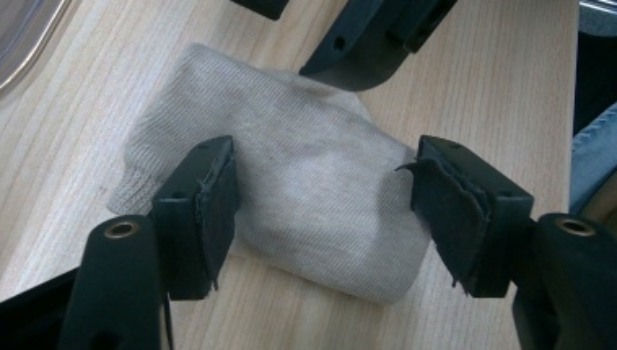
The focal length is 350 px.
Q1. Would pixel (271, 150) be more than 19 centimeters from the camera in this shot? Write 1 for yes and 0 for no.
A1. 0

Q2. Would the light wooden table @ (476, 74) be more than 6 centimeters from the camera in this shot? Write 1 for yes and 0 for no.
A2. 1

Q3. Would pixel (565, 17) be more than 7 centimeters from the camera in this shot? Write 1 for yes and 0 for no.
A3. 1

